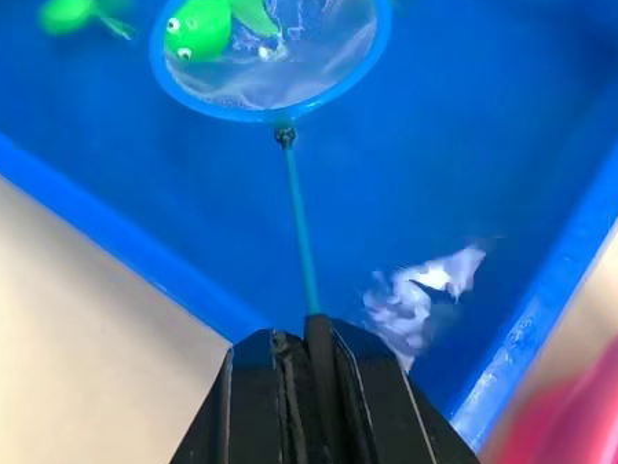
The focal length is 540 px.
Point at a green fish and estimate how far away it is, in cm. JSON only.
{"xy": [198, 29], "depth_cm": 17.1}
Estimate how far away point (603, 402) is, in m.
0.11
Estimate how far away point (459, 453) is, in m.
0.06
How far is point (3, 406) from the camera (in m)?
0.20
